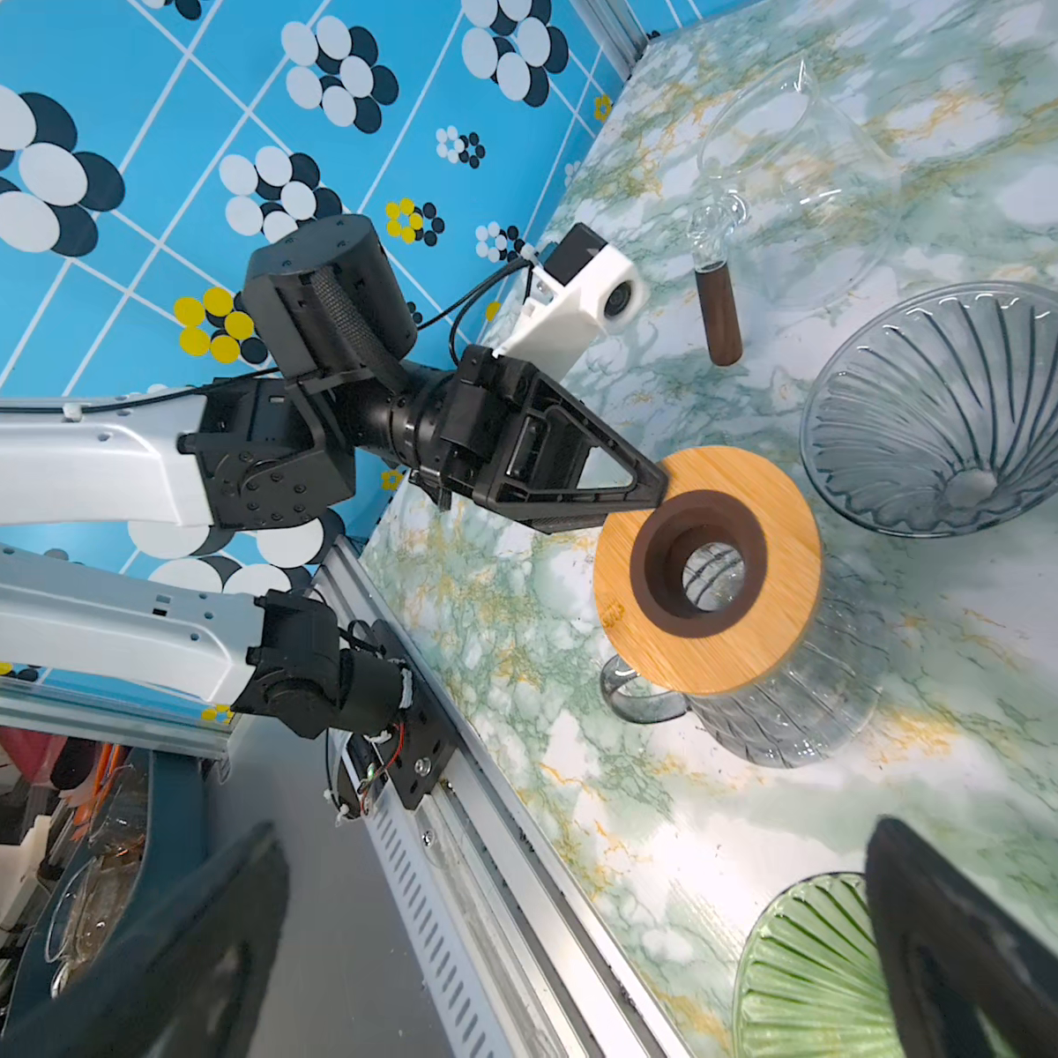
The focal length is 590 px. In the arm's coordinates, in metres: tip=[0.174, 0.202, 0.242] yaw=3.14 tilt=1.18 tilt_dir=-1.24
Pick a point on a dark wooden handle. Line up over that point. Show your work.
Dark wooden handle: at (716, 295)
Spot straight below the gripper: (923, 903)
Gap right in the picture ≈ -0.007 m
Gap up in the picture ≈ 0.302 m
Picture right, in the arm's axes = (cos(yaw), sin(yaw)) = (cos(3.14), sin(3.14)) = (-1.000, 0.002)
Picture up, in the arm's axes = (-sin(yaw), cos(yaw)) = (-0.002, -1.000)
Move = gap right × picture right + gap up × picture up = -0.007 × (-1.000, 0.002) + 0.302 × (-0.002, -1.000) = (0.006, -0.302) m
New position = tip + move = (0.174, 0.202) + (0.006, -0.302) = (0.180, -0.100) m
Distance to move = √(0.006² + (-0.302)²) = 0.302 m
Lined up before moving (within 0.02 m)? 0.302 ≥ 0.02, so no
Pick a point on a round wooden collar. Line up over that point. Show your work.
Round wooden collar: at (733, 501)
Spot straight below the gripper: (923, 903)
Gap right in the picture ≈ -0.008 m
Gap up in the picture ≈ 0.136 m
Picture right, in the arm's axes = (cos(yaw), sin(yaw)) = (cos(3.14), sin(3.14)) = (-1.000, 0.002)
Picture up, in the arm's axes = (-sin(yaw), cos(yaw)) = (-0.002, -1.000)
Move = gap right × picture right + gap up × picture up = -0.008 × (-1.000, 0.002) + 0.136 × (-0.002, -1.000) = (0.008, -0.136) m
New position = tip + move = (0.174, 0.202) + (0.008, -0.136) = (0.182, 0.066) m
Distance to move = √(0.008² + (-0.136)²) = 0.136 m
Lined up before moving (within 0.02 m)? 0.136 ≥ 0.02, so no
